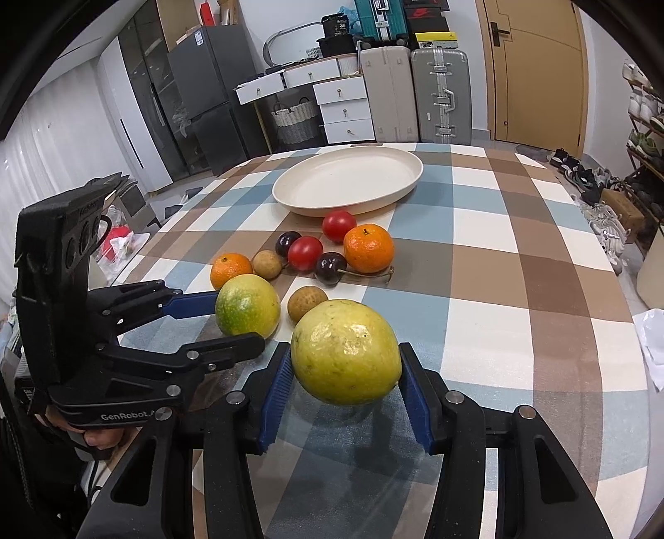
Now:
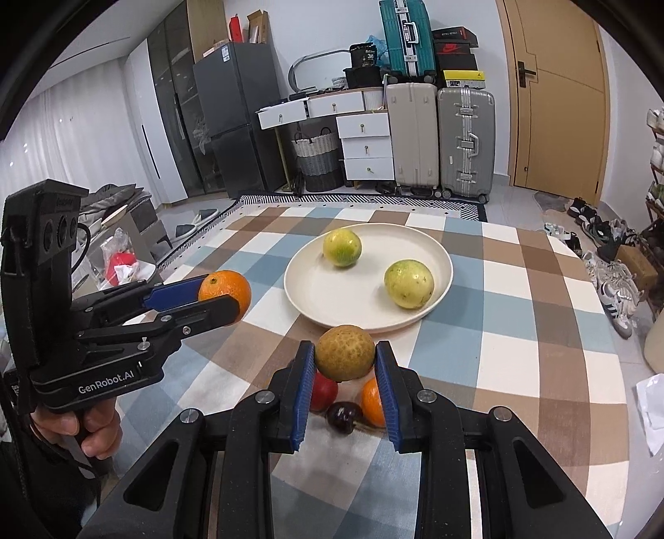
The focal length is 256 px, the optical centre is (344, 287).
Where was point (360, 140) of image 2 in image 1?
[338, 104]
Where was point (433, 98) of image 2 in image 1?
[407, 59]
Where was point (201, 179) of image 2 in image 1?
[185, 162]
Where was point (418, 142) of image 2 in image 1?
[395, 101]
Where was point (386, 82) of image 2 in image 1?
[360, 48]
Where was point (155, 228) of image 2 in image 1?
[144, 211]
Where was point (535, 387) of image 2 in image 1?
[511, 245]
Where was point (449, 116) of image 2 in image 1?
[423, 75]
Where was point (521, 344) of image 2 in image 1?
[490, 216]
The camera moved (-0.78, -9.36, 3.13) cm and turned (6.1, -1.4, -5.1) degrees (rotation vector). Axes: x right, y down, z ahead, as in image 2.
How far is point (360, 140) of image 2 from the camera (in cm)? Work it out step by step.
Same point in image 1: (338, 104)
Lens distortion: too large to triangulate
Depth by eye ~ 145.6 cm
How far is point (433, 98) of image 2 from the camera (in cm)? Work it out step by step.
Same point in image 1: (407, 59)
Lens distortion: too large to triangulate
Depth by eye ~ 109.2 cm
